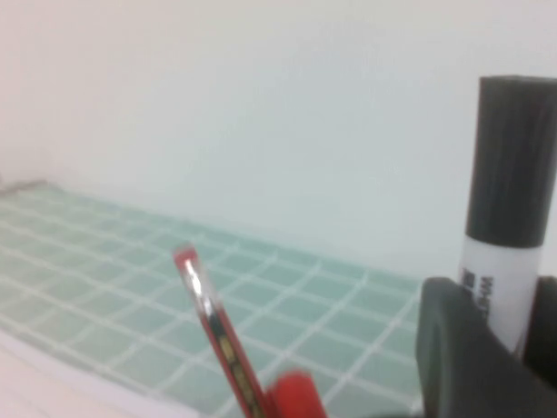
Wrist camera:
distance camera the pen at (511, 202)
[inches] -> approx. 4.0 inches
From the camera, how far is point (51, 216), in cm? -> approx. 69.7 centimeters
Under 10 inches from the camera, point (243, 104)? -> nope
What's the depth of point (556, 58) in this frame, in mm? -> approx. 380 millimeters
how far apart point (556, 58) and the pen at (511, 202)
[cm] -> approx. 33.0 centimeters
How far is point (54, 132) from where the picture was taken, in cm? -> approx. 73.5 centimeters
